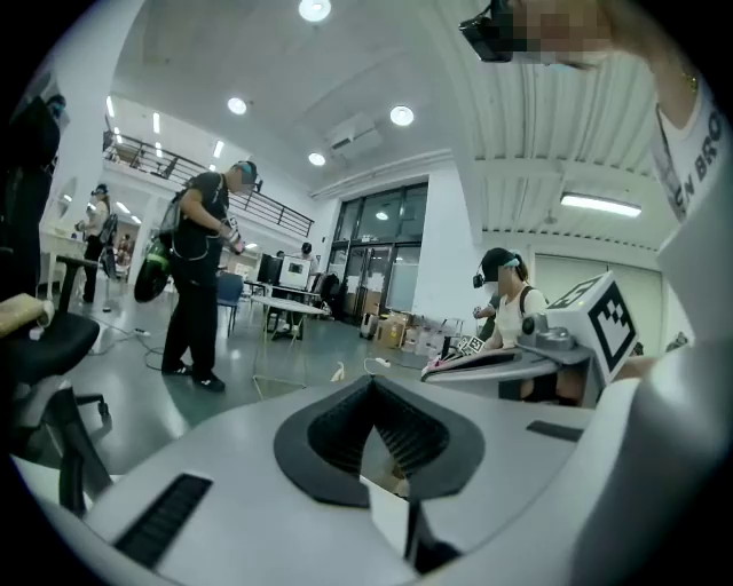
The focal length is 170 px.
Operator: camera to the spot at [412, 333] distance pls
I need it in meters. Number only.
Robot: 3.16
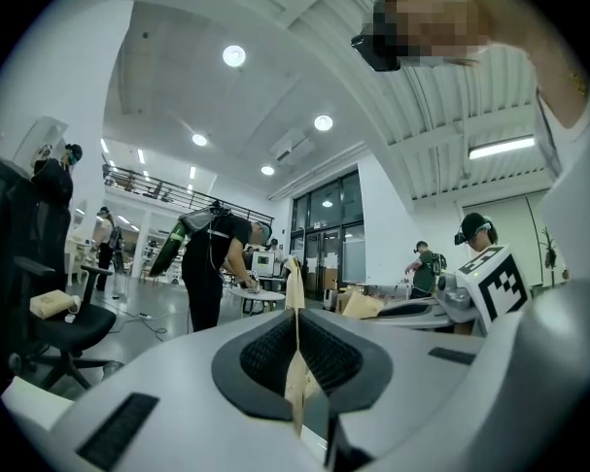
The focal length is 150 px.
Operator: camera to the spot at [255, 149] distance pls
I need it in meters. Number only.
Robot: 5.22
